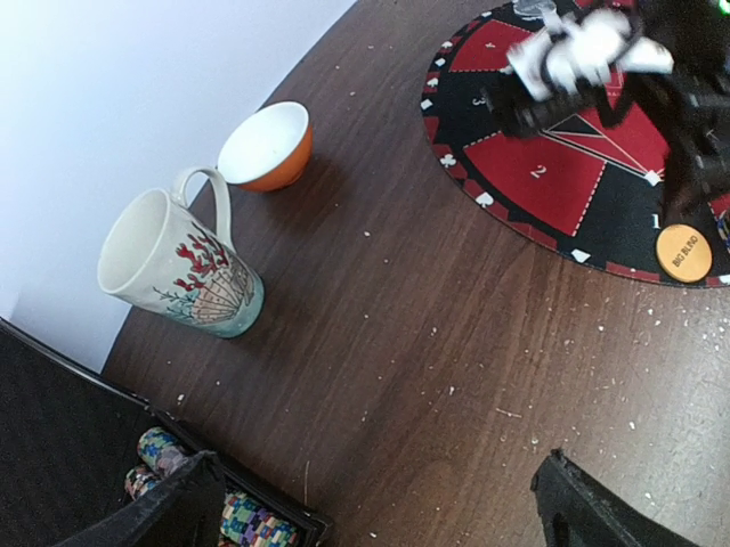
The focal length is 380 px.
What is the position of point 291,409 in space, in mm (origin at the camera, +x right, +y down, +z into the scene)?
(-70, 103, 299)

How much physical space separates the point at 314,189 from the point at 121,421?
1.027 ft

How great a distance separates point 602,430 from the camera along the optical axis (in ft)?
0.69

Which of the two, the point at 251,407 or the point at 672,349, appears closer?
the point at 672,349

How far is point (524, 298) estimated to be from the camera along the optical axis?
27.1 centimetres

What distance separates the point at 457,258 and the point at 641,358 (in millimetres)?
163

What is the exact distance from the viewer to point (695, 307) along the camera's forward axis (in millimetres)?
216

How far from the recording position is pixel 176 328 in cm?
39.0

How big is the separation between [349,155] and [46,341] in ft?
1.45

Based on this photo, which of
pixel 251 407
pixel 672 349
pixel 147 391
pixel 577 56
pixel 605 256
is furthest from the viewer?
pixel 147 391

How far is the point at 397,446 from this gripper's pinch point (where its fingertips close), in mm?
178

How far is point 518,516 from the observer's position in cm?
20.9

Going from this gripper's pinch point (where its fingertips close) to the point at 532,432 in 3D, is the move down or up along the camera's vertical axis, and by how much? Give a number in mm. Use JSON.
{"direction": "down", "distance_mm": 47}

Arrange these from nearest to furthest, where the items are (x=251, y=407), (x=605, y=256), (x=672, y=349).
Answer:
(x=672, y=349) → (x=605, y=256) → (x=251, y=407)

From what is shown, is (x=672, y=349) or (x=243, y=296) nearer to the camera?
(x=672, y=349)

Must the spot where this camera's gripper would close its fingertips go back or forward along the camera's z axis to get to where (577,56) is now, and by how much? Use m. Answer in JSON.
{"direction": "forward", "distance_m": 0.040}

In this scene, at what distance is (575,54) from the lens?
0.13 meters

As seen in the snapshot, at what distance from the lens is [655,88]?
134 mm

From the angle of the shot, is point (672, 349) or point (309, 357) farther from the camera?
point (309, 357)

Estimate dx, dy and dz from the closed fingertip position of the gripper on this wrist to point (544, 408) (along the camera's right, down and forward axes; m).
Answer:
(0.113, 0.032, 0.140)

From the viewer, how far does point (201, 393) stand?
0.34 m

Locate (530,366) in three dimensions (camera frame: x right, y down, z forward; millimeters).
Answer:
(108, 57, 249)

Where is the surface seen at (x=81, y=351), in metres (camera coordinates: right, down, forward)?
(-0.388, 0.089, 0.397)

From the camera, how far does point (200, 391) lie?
342 mm

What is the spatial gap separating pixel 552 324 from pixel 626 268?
7.4 cm

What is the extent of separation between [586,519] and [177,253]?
0.28m

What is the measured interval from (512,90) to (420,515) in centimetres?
26.5
